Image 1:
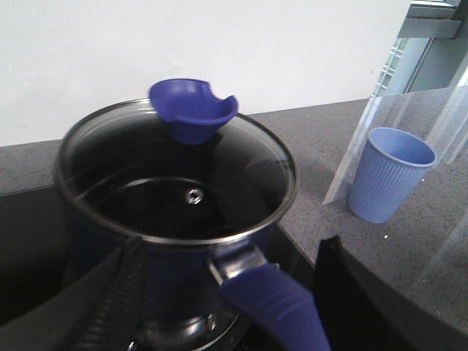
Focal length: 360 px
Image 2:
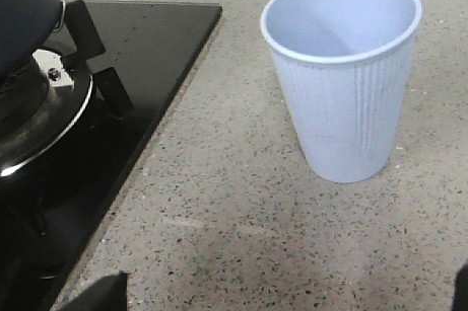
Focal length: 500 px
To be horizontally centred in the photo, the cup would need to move left.
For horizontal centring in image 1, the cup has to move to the left.
